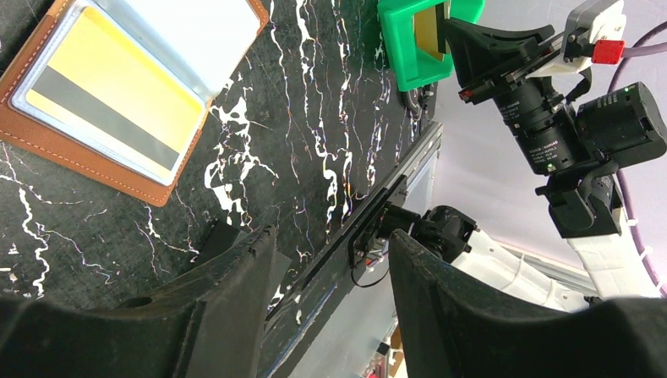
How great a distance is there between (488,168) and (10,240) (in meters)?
0.803

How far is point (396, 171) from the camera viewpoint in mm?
648

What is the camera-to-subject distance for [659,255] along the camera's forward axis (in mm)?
709

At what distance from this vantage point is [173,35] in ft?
0.679

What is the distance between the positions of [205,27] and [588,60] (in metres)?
0.307

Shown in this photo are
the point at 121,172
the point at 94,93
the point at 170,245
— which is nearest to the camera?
the point at 94,93

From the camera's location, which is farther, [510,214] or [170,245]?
[510,214]

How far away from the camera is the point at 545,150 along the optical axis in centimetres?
39.3

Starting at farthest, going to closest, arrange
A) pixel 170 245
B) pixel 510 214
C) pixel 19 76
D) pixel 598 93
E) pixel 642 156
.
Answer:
pixel 510 214 → pixel 598 93 → pixel 642 156 → pixel 170 245 → pixel 19 76

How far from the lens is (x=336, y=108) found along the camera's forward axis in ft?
1.347

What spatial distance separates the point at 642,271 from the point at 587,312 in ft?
1.675

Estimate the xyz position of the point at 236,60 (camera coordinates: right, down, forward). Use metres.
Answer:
(-0.067, -0.088, 0.251)

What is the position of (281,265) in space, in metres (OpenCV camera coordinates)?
(-0.051, 0.075, 0.360)

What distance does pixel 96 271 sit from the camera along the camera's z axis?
22.4 cm

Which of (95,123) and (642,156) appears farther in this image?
(642,156)

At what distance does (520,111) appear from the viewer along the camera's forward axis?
38.4cm

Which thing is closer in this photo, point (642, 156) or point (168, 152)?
point (168, 152)

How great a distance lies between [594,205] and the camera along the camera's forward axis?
39.0cm

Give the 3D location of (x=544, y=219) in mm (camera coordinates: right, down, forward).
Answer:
(469, 68, 801)

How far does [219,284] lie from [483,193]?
0.851 meters

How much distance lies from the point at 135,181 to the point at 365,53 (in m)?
0.306

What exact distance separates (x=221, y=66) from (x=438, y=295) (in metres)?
0.216

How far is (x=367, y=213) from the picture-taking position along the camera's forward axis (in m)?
0.580
